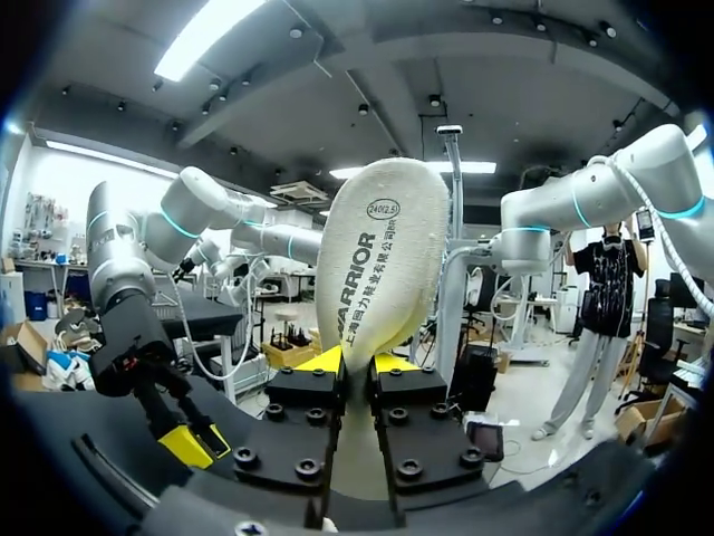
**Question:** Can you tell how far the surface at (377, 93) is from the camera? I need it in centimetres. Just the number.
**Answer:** 254

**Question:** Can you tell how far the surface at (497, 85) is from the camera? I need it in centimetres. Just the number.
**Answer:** 188

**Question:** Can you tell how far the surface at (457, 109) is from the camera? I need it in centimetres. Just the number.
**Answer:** 261

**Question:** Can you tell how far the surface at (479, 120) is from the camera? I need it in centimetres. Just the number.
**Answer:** 270

